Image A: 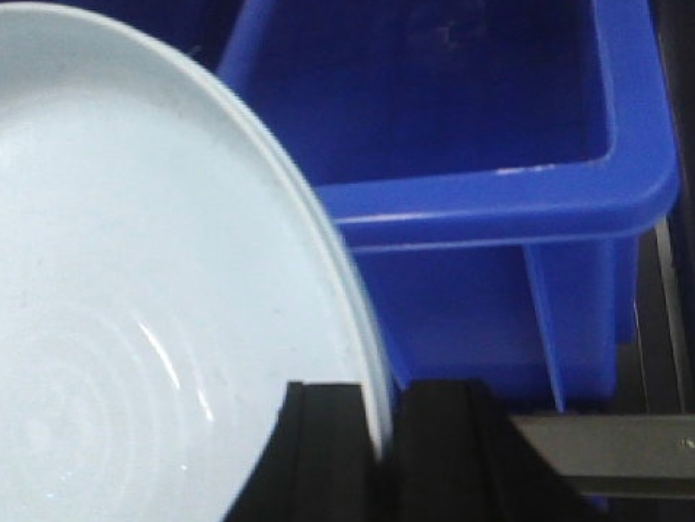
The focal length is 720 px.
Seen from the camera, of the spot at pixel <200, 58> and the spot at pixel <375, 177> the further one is the spot at pixel <200, 58>.
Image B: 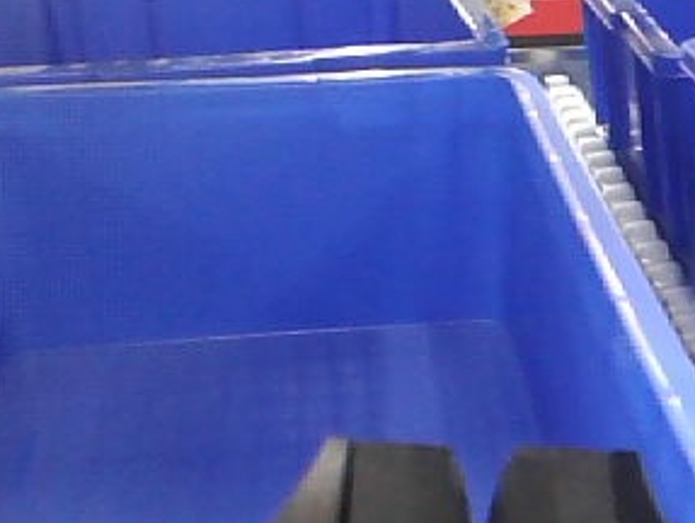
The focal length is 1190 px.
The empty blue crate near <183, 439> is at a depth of 62 centimetres.
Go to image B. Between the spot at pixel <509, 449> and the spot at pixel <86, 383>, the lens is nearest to the spot at pixel <509, 449>.
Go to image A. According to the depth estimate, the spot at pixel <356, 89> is 54 centimetres from the camera.
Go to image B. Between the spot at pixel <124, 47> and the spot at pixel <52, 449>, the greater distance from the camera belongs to the spot at pixel <124, 47>.
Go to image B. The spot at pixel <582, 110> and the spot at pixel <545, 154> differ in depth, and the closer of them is the spot at pixel <545, 154>.
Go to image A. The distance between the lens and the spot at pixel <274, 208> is 14 centimetres.
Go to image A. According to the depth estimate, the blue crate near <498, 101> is 48 centimetres from the camera.
